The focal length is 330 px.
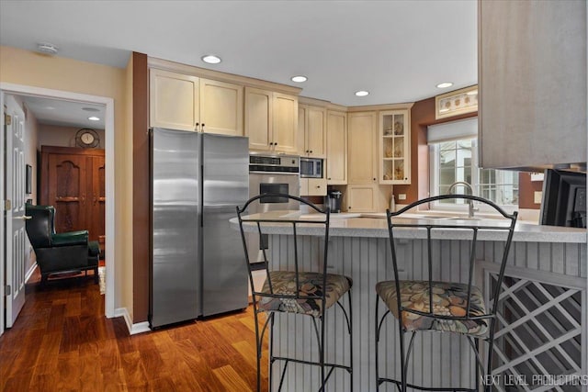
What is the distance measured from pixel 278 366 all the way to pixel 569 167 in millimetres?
1583

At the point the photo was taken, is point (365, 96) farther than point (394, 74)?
Yes

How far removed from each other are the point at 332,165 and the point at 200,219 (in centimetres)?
217

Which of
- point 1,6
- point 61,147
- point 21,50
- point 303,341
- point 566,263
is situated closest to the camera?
point 566,263

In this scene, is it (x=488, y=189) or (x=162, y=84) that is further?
(x=488, y=189)

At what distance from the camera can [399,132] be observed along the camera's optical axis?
4582 millimetres

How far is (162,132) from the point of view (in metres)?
2.81

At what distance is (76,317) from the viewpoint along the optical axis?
124 inches

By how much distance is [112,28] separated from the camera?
7.84 ft

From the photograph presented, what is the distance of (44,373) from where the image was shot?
2143 millimetres

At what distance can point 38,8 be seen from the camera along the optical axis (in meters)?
2.14

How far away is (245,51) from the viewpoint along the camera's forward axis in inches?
111

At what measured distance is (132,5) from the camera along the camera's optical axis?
6.90 ft

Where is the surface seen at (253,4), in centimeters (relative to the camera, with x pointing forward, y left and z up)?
(210, 26, 121)

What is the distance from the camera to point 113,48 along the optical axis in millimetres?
2719

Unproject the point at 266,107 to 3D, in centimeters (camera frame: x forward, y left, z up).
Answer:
(360, 29, 95)

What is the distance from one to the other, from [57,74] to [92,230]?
386cm

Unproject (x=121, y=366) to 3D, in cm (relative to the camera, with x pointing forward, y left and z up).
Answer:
(223, 115, -114)

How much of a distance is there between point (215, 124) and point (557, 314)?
2.91 meters

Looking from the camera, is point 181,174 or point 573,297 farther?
point 181,174

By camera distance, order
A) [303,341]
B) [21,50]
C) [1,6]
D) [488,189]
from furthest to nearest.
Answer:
[488,189] > [21,50] > [1,6] > [303,341]

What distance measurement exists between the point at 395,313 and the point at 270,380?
2.98 feet

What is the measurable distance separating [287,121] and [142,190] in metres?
1.71
